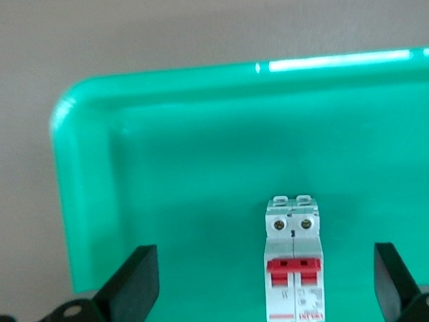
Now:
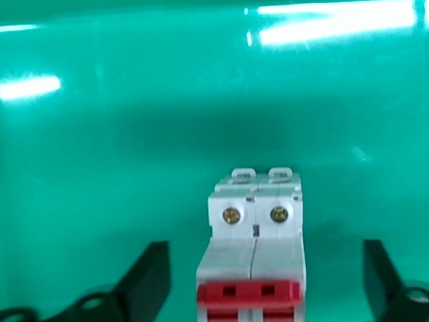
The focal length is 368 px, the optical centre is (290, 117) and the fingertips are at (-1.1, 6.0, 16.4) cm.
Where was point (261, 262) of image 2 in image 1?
[298, 250]
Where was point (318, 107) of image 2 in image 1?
[326, 156]
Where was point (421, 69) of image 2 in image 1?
[390, 132]
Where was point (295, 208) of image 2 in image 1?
[315, 220]
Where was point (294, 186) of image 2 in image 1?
[313, 207]
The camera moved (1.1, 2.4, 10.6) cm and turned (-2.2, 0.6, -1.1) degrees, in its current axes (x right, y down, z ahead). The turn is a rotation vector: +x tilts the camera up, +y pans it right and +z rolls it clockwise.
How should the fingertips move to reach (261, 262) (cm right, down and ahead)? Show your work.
Match in image 1: (298, 250)
Lens distortion: small
Corrected for the turn = (298, 250) rotated by (2.2, -0.6, 1.1) degrees = (292, 234)
Disparity in x = 292 - 261 = 31 px
Pixels from centre = 292 - 290 = 2 px
Depth = (focal length · move right - pixels from centre · move ahead) / disparity = (368 · 1.1 - 2 · 10.6) / 31 = (404.8 - 21.2) / 31 = 383.6 / 31 = 12.4 cm
Right of the camera = (x - centre x) · depth / focal length = (261 - 290) · 12.4 / 368 = -1.0 cm
Down from the camera = (y - centre y) · depth / focal length = (262 - 117) · 12.4 / 368 = 4.9 cm
Offset = (right, down, depth) - fingertips = (-1.0, 4.9, 12.4) - (-1.1, 6.0, 16.4) = (0.1, -1.1, -4.0) cm
Between the fingers? maybe
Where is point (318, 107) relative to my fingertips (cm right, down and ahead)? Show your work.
Match in image 1: (326, 156)
Lens distortion: small
Corrected for the turn = (326, 156) rotated by (2.2, -0.6, 1.1) degrees = (321, 142)
Disparity in y = 142 - 107 = 35 px
Pixels from centre = 142 - 117 = 25 px
Depth = (focal length · move down - pixels from centre · move ahead) / disparity = (368 · 2.4 - 25 · 10.6) / 35 = (883.2 - 265) / 35 = 618.2 / 35 = 17.7 cm
Right of the camera = (x - centre x) · depth / focal length = (318 - 290) · 17.7 / 368 = 1.3 cm
Down from the camera = (y - centre y) · depth / focal length = (107 - 117) · 17.7 / 368 = -0.5 cm
Offset = (right, down, depth) - fingertips = (1.3, -0.5, 17.7) - (-1.1, 6.0, 16.4) = (2.4, -6.5, 1.3) cm
Between the fingers? no
